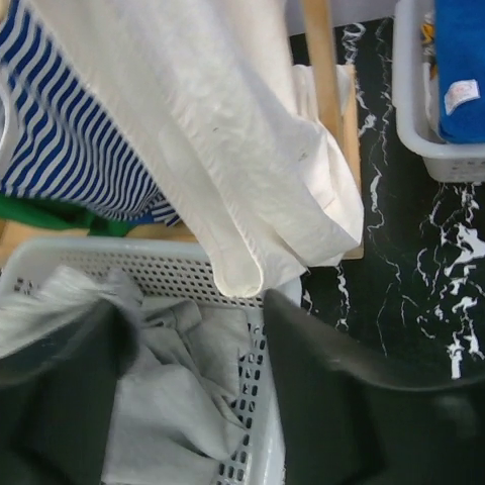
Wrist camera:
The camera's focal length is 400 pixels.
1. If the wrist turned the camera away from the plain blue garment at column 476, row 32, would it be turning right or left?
left
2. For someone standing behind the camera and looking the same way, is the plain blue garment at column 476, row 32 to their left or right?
right
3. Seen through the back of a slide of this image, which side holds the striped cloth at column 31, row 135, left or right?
right
